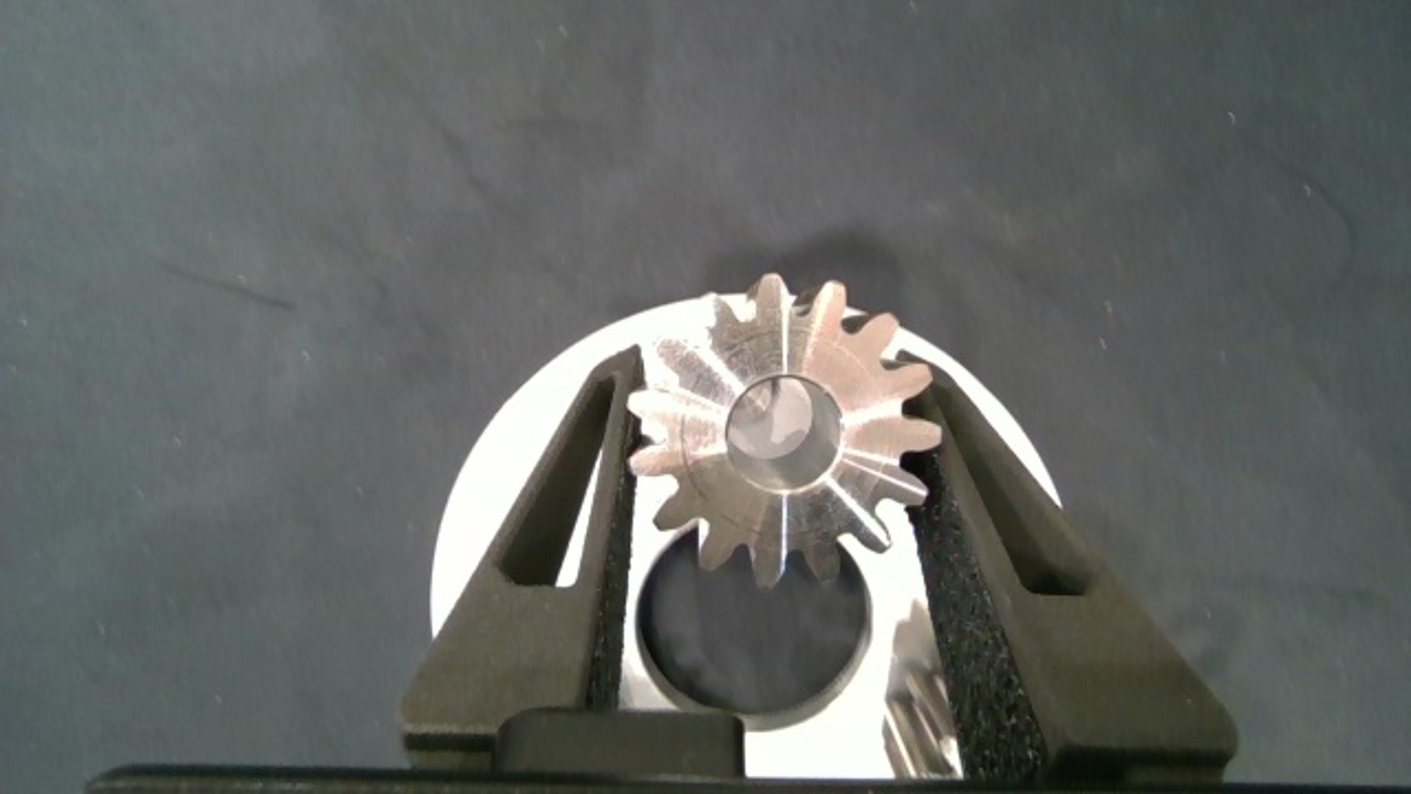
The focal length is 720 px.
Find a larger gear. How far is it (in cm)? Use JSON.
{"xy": [752, 453], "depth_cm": 9.9}
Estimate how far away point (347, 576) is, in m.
0.16
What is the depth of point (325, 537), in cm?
15.9
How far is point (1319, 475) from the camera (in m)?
0.16
